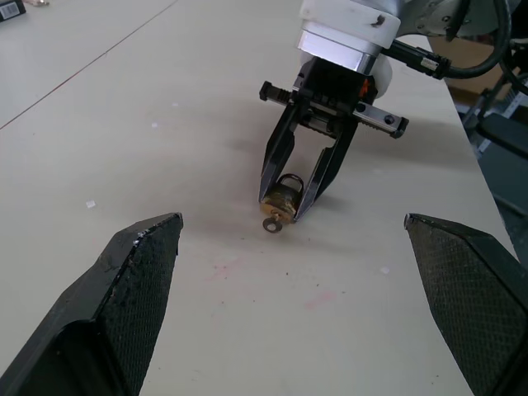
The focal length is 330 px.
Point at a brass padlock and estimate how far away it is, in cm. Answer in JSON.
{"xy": [281, 202], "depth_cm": 20.3}
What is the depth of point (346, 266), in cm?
18.9
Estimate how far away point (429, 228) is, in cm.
8.9
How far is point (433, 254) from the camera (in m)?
0.087
